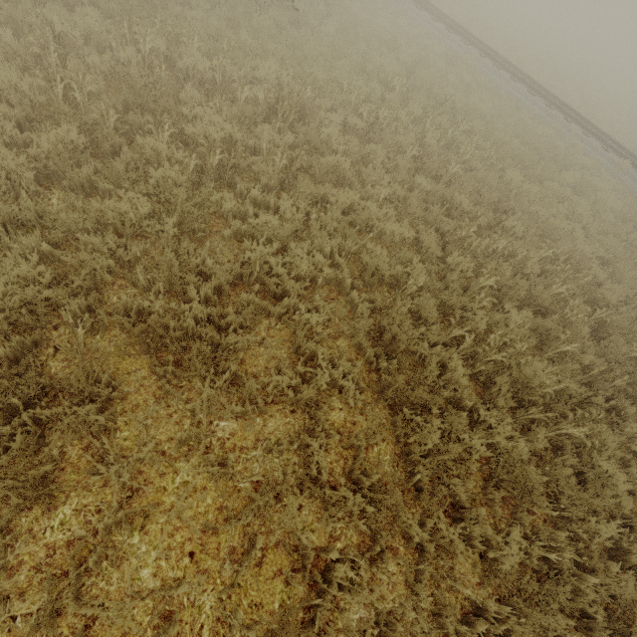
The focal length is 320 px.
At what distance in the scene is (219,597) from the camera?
9.18ft

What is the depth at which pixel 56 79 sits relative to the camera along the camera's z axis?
15.9ft

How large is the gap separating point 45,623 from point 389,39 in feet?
52.2

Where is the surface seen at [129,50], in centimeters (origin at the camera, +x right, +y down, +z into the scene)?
(-337, -479, 569)

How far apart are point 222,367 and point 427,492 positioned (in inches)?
116

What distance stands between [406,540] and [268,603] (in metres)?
1.60

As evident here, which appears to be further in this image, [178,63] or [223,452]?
[178,63]

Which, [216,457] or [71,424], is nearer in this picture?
[71,424]

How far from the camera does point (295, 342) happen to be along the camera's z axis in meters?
4.18

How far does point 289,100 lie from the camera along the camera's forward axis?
22.6ft

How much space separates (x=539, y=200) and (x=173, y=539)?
11590 millimetres

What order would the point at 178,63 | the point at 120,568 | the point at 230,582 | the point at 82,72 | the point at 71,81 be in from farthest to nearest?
the point at 178,63 > the point at 82,72 > the point at 71,81 > the point at 230,582 > the point at 120,568

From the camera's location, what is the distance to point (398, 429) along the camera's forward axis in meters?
4.12

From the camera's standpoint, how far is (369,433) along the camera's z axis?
3943 millimetres

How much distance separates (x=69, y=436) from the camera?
282 cm

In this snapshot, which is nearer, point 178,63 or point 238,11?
point 178,63

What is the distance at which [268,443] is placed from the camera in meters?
3.32

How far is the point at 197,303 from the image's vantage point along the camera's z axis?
3.82 metres

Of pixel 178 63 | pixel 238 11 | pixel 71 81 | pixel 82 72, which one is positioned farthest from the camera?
pixel 238 11

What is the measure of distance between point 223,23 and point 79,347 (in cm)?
832

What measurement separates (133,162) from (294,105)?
341cm

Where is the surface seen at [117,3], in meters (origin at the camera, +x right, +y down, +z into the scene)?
(-4.41, -6.92, 7.00)

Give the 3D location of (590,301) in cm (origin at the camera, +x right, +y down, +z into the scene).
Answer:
(614, -39, 719)
